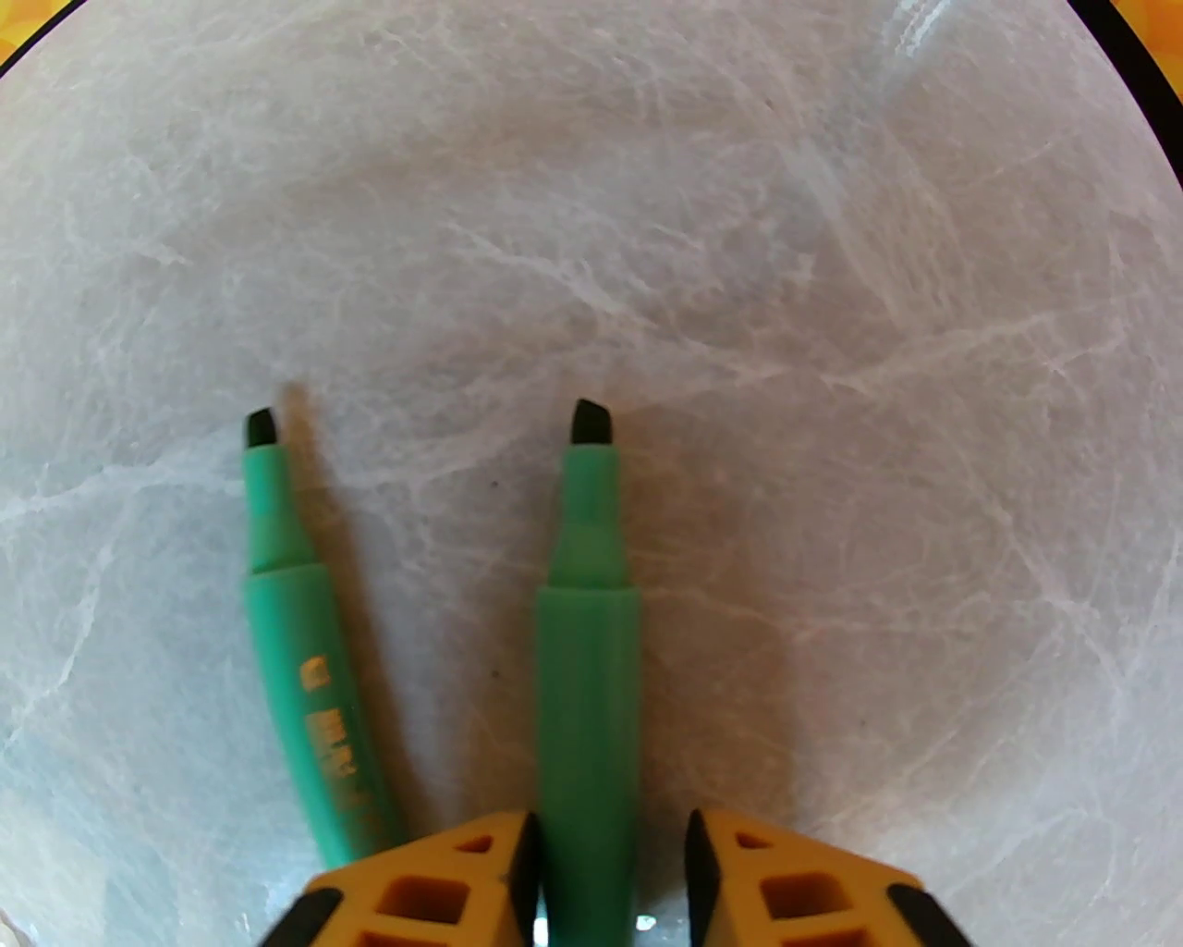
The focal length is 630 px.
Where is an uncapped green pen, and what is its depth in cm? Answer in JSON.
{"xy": [585, 648], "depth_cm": 8.3}
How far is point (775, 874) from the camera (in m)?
0.067
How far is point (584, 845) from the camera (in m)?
0.082
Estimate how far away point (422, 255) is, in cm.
9.6
